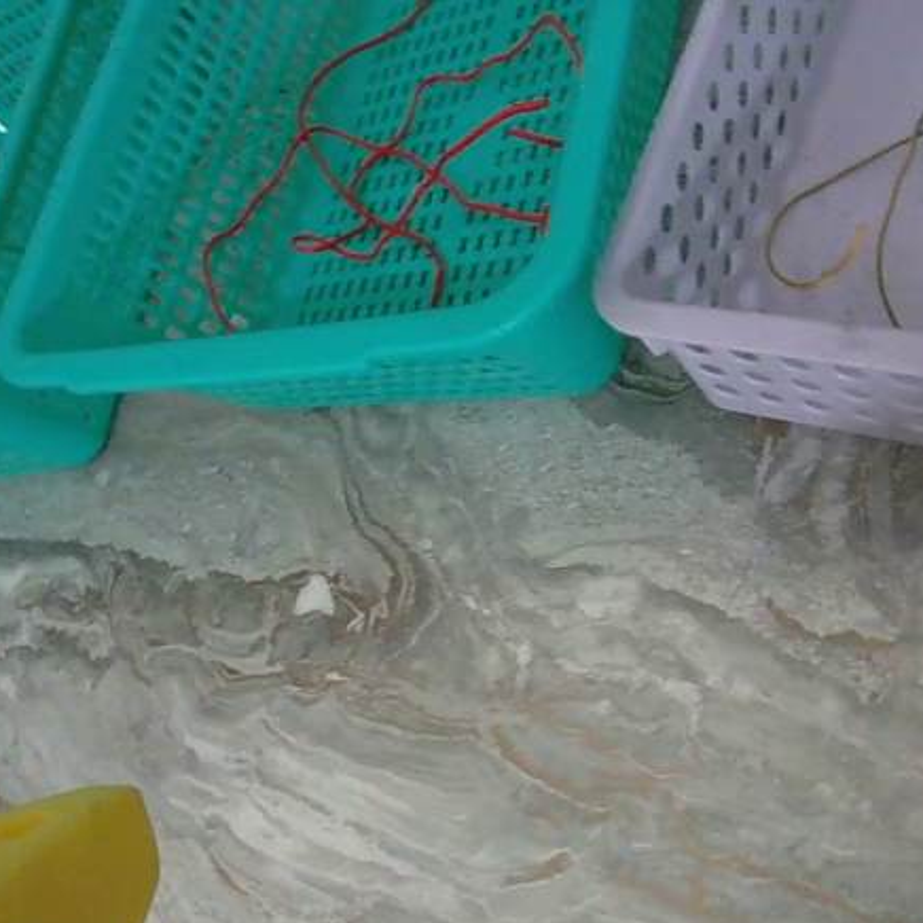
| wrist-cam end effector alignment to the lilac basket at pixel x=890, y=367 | Right 75 millimetres, up 22 millimetres |
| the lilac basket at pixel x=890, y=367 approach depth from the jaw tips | 112 millimetres |
